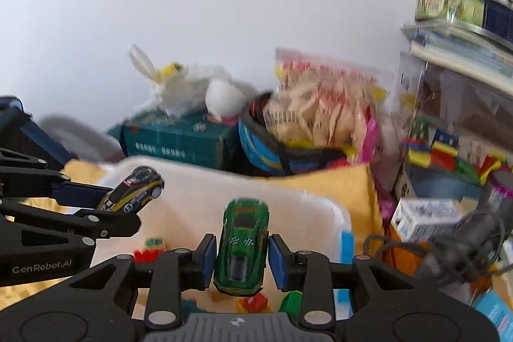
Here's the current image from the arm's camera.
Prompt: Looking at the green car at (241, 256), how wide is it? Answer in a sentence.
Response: A grasp on the green car at (241, 256) requires a jaw opening of about 23 mm.

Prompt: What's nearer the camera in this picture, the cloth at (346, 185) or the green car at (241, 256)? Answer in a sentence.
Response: When the cloth at (346, 185) and the green car at (241, 256) are compared by distance to the camera, the closer is the green car.

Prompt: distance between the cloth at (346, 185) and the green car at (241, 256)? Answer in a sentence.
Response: The cloth at (346, 185) and the green car at (241, 256) are 275 mm apart.

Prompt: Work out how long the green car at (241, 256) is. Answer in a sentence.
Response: At its longest, the green car at (241, 256) measures roughly 51 mm.

